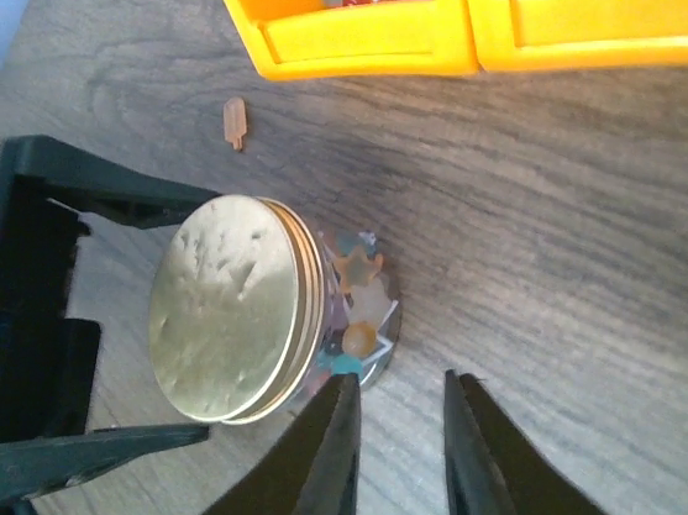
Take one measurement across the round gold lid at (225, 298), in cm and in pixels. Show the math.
Physical size: about 8.0 cm
Endpoints: (197, 419), (250, 198)
Apparent size = sqrt((250 - 197)^2 + (419 - 198)^2) = 227 px
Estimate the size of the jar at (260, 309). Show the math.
Physical size: about 10.2 cm
Endpoints: (150, 309), (399, 309)
Apparent size = 399 - 150 = 249 px
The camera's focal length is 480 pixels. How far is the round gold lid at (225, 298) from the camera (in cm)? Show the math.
Depth = focal length * physical size / apparent size = 480 * 8.0 / 227 = 16.9 cm
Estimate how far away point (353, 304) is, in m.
0.188
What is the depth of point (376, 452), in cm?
20.4
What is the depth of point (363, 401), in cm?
21.2
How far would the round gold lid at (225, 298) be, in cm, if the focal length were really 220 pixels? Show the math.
Depth = focal length * physical size / apparent size = 220 * 8.0 / 227 = 7.8 cm
